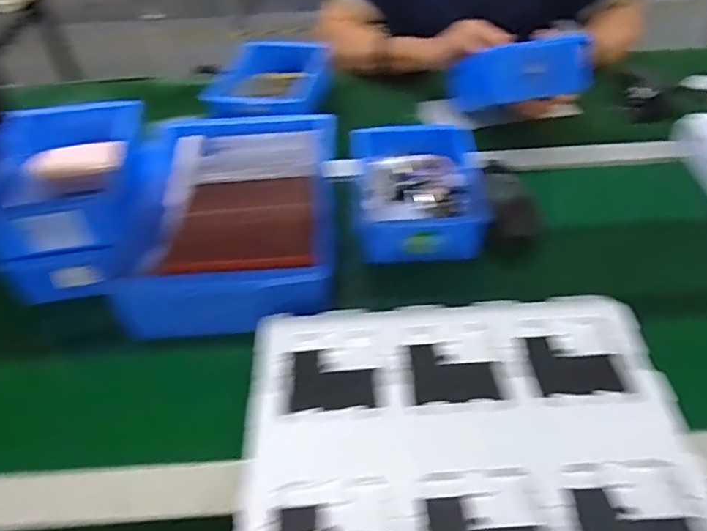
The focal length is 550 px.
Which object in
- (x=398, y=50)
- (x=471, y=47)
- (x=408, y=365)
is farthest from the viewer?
(x=398, y=50)

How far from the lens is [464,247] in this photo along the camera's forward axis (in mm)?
592

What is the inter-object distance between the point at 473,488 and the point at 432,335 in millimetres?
142

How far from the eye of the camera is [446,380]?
44.9 cm

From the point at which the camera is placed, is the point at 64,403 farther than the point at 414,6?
No

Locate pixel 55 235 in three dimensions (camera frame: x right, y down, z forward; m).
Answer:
(-0.293, -0.028, 0.560)

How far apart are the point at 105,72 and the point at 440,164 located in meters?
1.69

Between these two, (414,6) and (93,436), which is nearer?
(93,436)

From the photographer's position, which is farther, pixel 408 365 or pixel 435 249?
pixel 435 249

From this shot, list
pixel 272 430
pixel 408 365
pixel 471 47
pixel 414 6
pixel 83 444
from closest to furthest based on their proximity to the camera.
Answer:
pixel 272 430 → pixel 408 365 → pixel 83 444 → pixel 471 47 → pixel 414 6

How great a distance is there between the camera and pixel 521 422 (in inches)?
16.04

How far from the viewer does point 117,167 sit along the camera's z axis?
59.3cm

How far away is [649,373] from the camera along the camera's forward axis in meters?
0.43

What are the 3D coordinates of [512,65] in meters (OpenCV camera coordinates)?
(0.205, -0.254, 0.721)

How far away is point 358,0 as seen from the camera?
962mm

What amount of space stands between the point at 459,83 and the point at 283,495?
0.62 m

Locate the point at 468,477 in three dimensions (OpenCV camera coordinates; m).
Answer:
(0.081, 0.150, 0.379)

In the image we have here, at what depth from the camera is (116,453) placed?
0.66 meters

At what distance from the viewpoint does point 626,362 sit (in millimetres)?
447

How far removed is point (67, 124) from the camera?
0.63 meters

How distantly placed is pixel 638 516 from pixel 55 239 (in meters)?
0.56

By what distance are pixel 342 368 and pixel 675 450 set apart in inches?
10.18

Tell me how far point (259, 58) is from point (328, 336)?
579 millimetres
